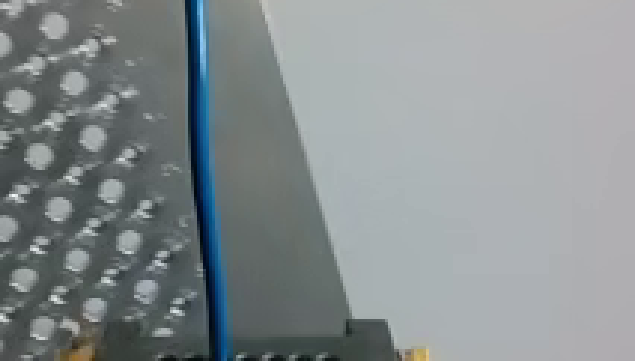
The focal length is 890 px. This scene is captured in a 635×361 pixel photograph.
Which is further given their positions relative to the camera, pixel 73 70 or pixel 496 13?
pixel 496 13

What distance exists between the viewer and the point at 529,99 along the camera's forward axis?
1.220 feet

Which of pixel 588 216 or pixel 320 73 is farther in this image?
pixel 588 216

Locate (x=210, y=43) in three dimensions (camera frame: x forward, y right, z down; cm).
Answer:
(31.9, -3.8, -4.8)

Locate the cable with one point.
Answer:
(198, 96)

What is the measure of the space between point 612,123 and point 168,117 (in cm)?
18.6

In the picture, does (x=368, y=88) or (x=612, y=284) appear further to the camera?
(x=612, y=284)

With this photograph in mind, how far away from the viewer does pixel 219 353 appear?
0.389 ft

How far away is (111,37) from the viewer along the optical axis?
0.309 meters

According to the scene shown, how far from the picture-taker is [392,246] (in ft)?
1.189

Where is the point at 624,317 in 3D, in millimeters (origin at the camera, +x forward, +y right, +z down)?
(403, 133, 60)

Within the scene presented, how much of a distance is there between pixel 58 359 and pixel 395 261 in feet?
0.453

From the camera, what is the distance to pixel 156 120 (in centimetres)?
31.8

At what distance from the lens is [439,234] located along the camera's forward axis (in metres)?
0.368

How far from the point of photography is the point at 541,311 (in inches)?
15.33

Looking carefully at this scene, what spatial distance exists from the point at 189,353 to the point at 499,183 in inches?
10.61

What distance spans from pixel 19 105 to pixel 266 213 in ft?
0.318

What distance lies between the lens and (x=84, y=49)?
30.7 cm
